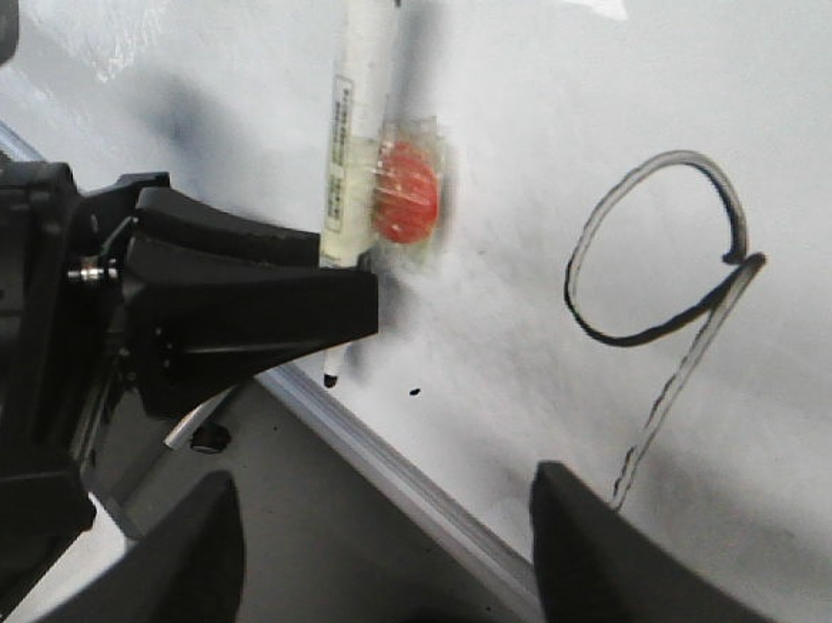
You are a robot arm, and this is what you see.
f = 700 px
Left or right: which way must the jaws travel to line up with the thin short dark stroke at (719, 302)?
Right.
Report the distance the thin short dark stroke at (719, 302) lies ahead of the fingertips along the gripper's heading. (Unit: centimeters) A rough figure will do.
6 cm.
